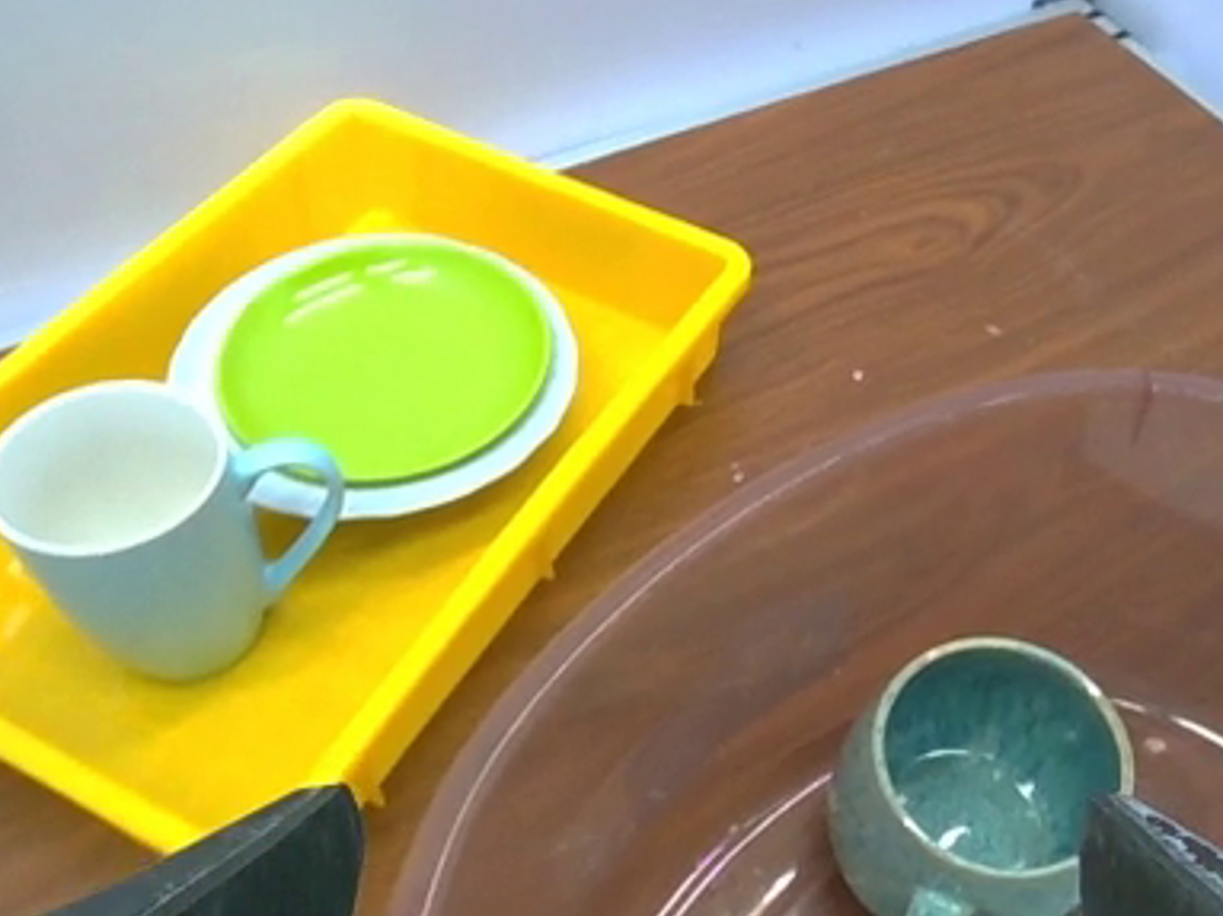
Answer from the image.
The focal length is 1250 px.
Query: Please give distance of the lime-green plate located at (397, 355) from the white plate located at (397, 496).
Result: 8.6 centimeters
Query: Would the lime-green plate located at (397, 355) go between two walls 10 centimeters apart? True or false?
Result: false
